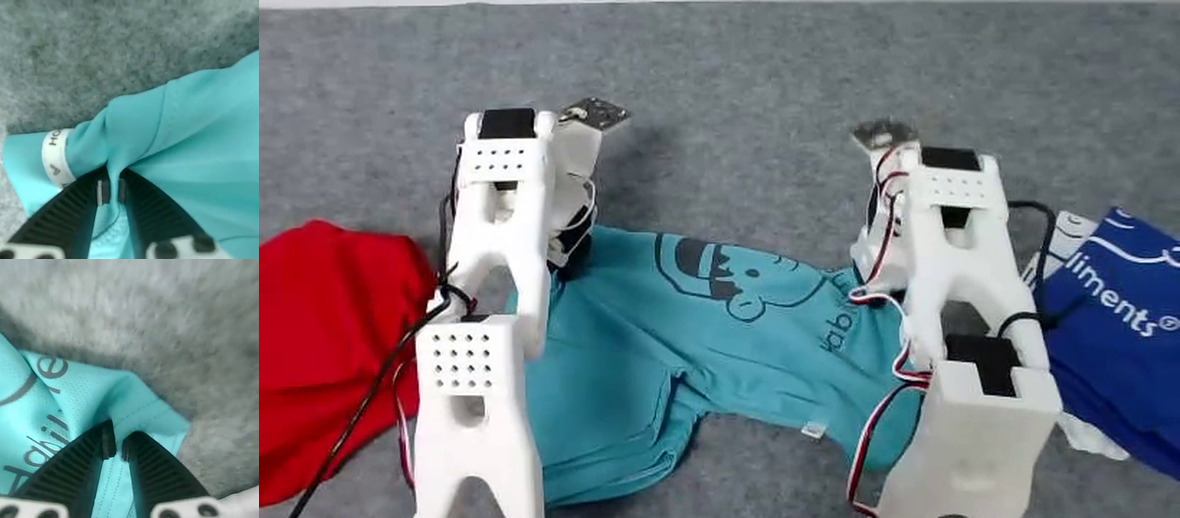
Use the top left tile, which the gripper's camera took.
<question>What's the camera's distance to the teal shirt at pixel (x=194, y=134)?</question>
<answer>10.4 cm</answer>
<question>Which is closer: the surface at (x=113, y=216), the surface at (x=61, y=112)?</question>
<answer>the surface at (x=61, y=112)</answer>
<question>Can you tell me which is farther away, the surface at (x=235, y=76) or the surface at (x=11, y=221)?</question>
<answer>the surface at (x=11, y=221)</answer>
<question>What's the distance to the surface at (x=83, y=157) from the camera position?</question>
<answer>10.5 cm</answer>
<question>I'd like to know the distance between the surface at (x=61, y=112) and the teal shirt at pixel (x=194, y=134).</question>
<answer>5.6 cm</answer>
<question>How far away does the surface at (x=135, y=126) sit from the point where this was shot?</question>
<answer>10.0 cm</answer>
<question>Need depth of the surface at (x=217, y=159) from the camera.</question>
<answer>10.9 cm</answer>
